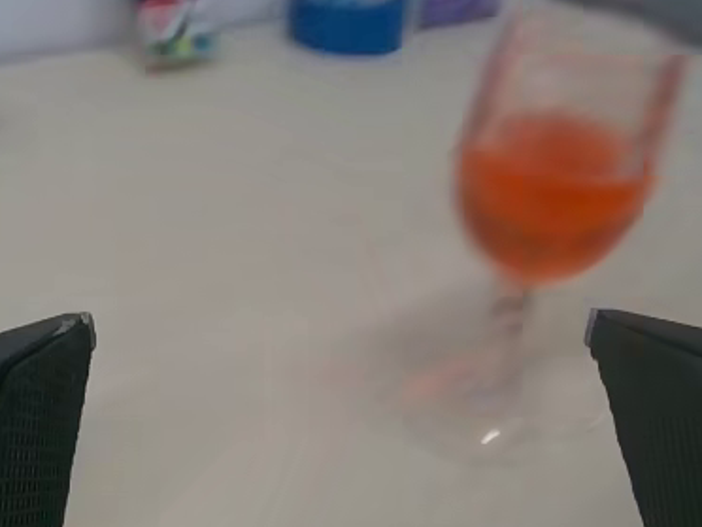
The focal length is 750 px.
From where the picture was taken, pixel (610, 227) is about 10 inches away.
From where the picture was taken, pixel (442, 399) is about 14 inches away.
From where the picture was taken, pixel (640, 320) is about 4 inches away.
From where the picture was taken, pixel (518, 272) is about 11 inches away.
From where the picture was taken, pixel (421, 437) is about 13 inches away.
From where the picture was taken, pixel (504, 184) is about 10 inches away.
